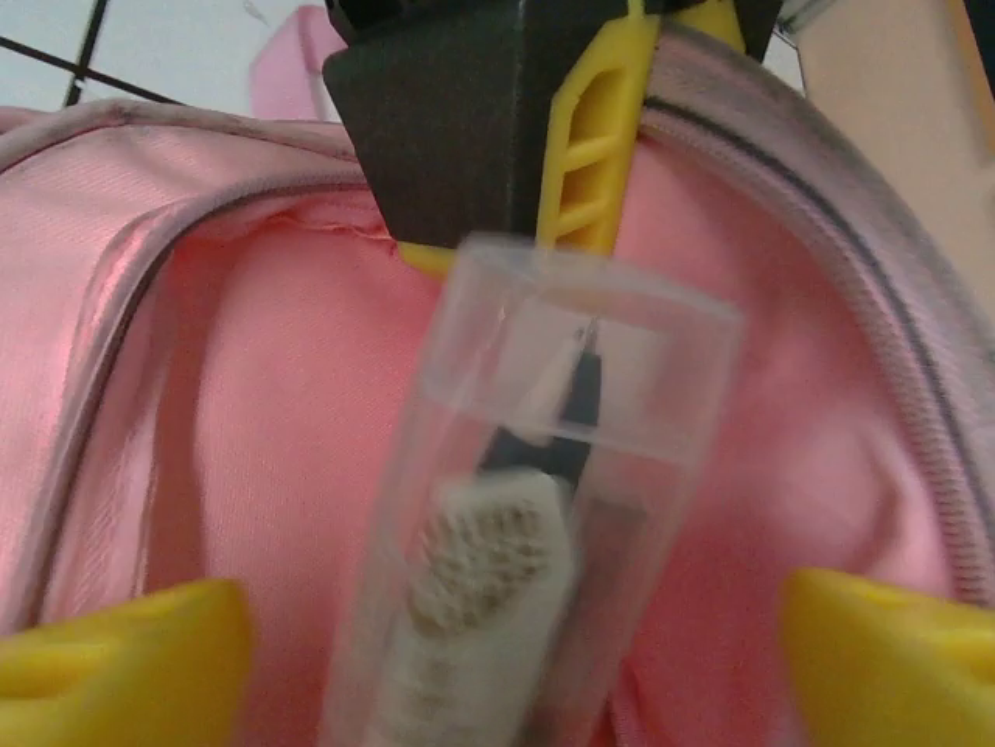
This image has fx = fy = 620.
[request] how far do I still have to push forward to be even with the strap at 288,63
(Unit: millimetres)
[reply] 235 mm
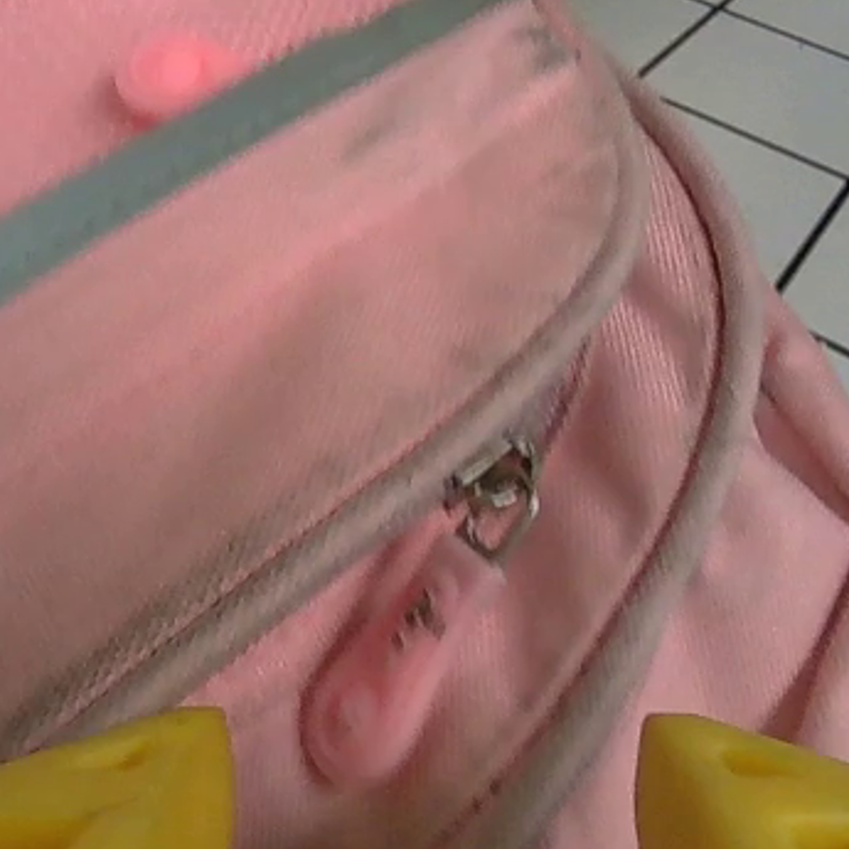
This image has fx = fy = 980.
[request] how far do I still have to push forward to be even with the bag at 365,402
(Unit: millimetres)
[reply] 36 mm
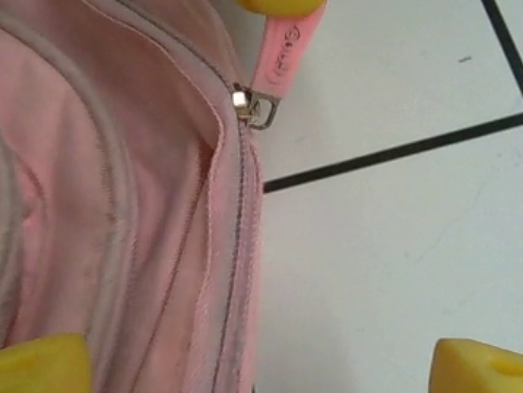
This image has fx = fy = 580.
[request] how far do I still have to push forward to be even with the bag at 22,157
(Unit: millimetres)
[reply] 71 mm
